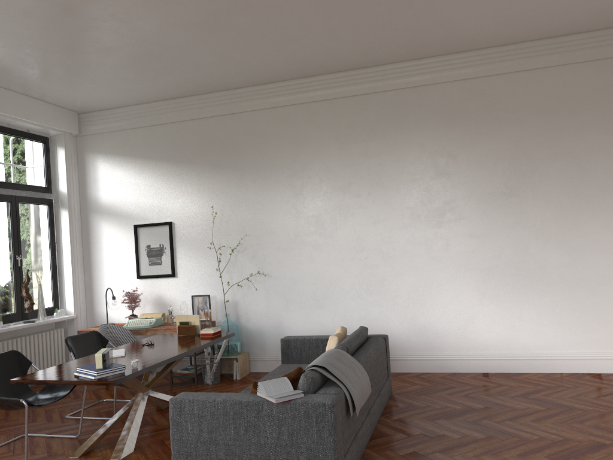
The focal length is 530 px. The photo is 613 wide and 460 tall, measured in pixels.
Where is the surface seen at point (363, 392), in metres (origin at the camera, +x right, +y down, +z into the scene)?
(0.44, 1.19, 4.17)

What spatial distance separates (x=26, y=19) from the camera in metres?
5.01

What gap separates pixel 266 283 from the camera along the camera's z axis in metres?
7.40

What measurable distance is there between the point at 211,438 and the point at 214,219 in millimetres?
4094

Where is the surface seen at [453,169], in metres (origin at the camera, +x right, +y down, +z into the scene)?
(1.85, -0.91, 6.68)

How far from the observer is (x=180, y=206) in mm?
7776

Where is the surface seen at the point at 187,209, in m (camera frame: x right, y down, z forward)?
(-1.74, -0.47, 7.75)

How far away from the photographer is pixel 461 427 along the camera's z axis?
15.4ft

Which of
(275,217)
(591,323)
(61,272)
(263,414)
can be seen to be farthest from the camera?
(61,272)

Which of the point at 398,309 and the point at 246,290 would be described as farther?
the point at 246,290

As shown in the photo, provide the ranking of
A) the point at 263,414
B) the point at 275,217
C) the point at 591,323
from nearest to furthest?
the point at 263,414 < the point at 591,323 < the point at 275,217

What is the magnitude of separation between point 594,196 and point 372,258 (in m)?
2.73

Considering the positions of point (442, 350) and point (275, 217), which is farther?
point (275, 217)

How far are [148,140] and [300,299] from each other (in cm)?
330

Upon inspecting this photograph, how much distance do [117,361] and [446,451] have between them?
9.71 ft

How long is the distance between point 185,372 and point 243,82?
398cm

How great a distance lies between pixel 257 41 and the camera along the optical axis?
587 centimetres

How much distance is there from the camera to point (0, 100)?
22.3 ft

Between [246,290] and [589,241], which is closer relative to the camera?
[589,241]

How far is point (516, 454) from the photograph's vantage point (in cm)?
404

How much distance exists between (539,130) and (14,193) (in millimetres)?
6986

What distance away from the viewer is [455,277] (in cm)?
667

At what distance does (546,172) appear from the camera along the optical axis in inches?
251
